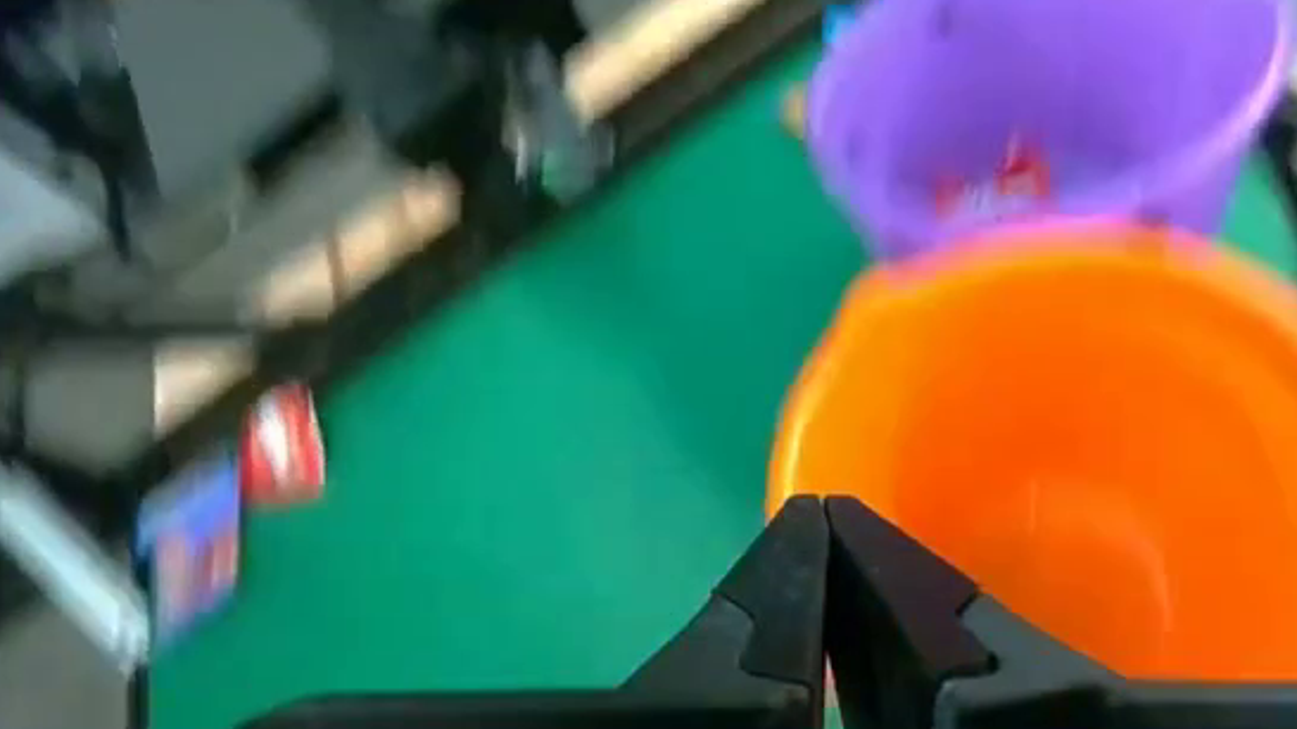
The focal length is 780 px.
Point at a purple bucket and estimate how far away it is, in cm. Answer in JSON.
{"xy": [1055, 74], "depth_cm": 37.9}
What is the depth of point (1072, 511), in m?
0.325
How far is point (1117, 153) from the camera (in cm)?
38.2
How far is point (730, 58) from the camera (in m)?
0.581
